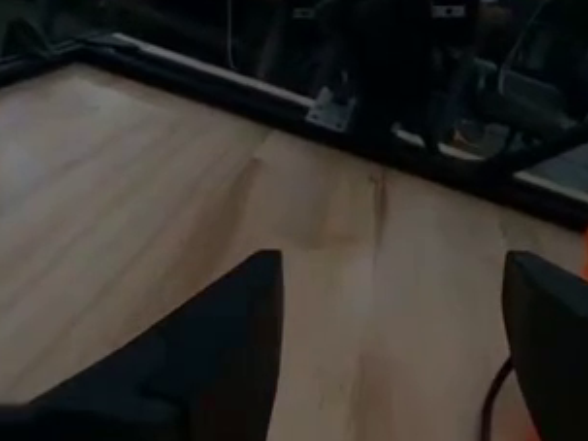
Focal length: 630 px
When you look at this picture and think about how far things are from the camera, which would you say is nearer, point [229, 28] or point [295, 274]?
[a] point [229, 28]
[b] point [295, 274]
b
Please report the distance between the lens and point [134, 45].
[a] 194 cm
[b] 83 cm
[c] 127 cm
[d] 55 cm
b
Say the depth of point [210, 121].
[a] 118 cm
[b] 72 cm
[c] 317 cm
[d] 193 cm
b
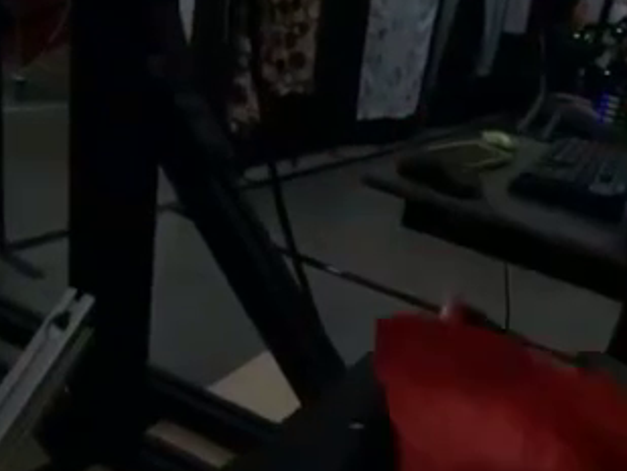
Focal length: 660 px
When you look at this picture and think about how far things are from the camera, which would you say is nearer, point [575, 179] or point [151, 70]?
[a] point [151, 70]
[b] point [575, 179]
a
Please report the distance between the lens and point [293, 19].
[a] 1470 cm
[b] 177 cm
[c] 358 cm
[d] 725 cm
c
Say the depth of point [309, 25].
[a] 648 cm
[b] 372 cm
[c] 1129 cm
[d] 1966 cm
b
